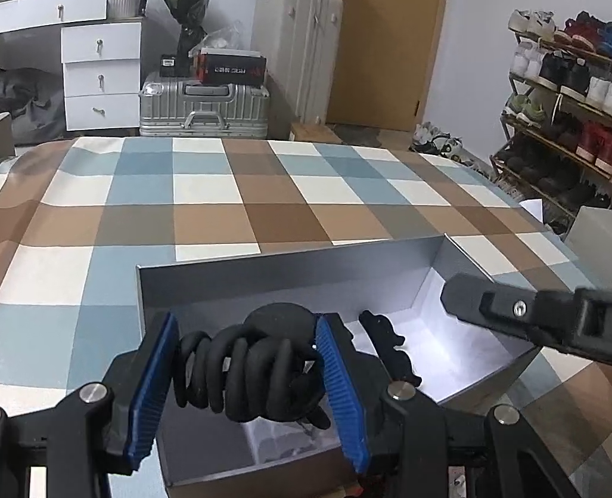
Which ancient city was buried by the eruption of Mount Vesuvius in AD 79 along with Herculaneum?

The ancient city of Pompeii was buried by that eruption.

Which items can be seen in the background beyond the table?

White drawers, a suitcase, a door, shoes on a rack

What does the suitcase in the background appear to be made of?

The suitcase appears to be made of silver-coloured metal.

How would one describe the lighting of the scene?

Adequately lit, with soft indoor light

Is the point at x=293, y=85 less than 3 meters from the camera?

Yes

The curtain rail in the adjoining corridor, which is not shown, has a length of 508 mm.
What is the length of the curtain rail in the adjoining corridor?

The curtain rail in the adjoining corridor is 508 mm long.

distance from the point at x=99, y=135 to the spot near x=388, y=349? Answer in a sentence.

Measured point to point, the point at x=99, y=135 and the spot near x=388, y=349 are 1.61 meters apart.

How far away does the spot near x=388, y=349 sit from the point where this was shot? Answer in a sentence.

The picture puts the spot near x=388, y=349 at a depth of 0.20 meters.

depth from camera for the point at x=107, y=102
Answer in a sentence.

The point at x=107, y=102 has a depth from the camera of 1.29 meters.

